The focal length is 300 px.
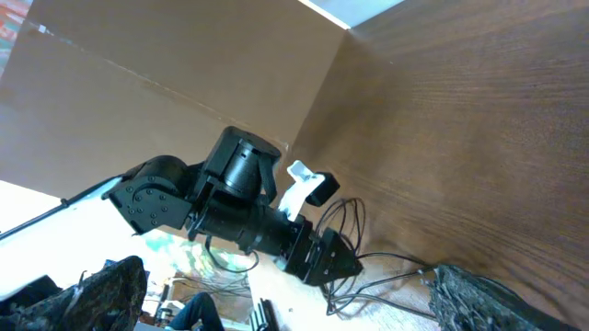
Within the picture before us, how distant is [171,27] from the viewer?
2.651ft

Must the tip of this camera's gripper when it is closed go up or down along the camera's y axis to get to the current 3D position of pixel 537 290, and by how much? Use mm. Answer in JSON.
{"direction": "down", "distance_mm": 65}

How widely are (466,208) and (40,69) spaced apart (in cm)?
97.6

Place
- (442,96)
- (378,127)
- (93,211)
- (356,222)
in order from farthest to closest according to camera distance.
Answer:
1. (378,127)
2. (356,222)
3. (442,96)
4. (93,211)

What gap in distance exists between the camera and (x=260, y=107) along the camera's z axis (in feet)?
3.000

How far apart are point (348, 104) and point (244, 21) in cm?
40.5

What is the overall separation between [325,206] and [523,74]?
387 mm

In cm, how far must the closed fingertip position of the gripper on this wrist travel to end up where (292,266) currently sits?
25.4

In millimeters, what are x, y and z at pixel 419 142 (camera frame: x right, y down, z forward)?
(184, -32, 431)

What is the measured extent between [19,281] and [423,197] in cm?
46.1

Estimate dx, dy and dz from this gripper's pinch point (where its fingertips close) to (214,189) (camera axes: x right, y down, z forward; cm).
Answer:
(-8.3, -0.8, 22.7)

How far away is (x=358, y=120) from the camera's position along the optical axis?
2.063ft

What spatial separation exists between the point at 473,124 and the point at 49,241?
1.585 ft

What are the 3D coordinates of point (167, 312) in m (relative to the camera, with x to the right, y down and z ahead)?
(-0.844, 1.004, 2.021)

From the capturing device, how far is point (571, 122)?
26.1cm

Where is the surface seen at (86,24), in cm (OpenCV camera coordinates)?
(-52.6, -36.1, 75.9)

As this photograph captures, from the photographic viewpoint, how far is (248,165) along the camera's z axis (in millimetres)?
313

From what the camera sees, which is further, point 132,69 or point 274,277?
point 132,69

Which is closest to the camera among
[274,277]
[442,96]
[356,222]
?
[442,96]

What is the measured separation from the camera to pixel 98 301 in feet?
0.234

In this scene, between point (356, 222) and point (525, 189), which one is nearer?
point (525, 189)

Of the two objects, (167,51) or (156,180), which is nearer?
(156,180)

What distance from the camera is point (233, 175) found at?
0.314 m

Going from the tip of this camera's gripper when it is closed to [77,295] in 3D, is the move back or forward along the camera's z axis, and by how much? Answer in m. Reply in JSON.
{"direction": "back", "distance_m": 0.028}

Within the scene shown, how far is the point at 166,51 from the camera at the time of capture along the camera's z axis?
0.817 metres

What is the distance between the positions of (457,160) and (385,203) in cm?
12.4

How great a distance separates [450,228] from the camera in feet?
1.076
